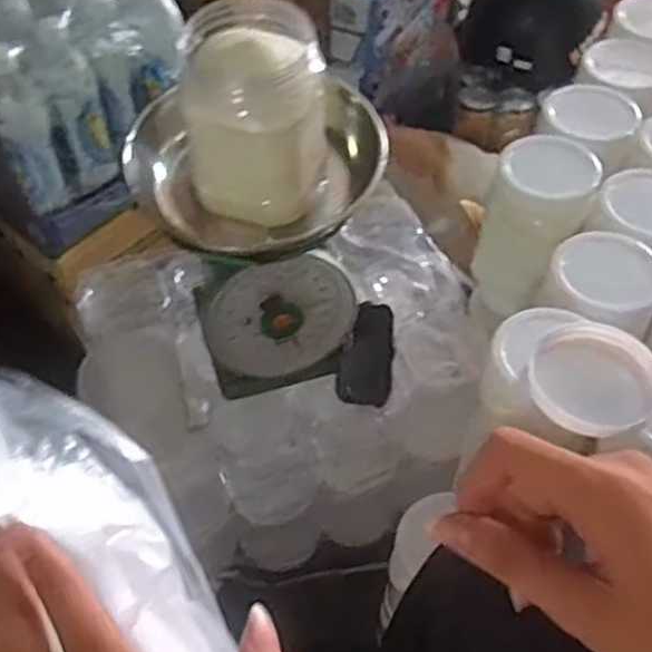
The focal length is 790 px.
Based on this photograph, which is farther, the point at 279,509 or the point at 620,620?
the point at 279,509

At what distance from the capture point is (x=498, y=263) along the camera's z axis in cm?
78.3

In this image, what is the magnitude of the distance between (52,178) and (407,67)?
2.788 ft

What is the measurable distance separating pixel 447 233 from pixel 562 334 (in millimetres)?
609

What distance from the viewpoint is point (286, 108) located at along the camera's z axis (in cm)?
56.4

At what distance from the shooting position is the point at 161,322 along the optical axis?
841 mm

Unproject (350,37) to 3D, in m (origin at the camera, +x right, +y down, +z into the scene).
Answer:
(0.039, -0.461, 1.310)

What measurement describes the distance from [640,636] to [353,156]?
0.448 m

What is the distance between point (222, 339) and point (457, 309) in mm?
289

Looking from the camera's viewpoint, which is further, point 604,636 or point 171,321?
point 171,321

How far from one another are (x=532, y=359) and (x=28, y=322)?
818 millimetres

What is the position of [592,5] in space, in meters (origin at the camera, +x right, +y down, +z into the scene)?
(0.393, -0.471, 1.210)

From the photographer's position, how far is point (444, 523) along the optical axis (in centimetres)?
33.3

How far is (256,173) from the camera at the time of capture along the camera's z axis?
0.584m

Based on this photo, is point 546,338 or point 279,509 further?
point 279,509

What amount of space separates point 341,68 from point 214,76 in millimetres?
825

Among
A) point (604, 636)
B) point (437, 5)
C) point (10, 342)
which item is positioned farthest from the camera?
point (437, 5)

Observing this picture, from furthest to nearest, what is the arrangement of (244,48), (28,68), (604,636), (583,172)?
(28,68) → (583,172) → (244,48) → (604,636)

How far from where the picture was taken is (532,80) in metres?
1.196

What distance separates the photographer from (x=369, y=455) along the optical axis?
0.815 metres

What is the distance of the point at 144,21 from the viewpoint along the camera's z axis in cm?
90.1

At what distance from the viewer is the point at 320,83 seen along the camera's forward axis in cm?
61.5

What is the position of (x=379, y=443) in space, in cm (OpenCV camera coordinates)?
(5.6, 12.3, 82.3)
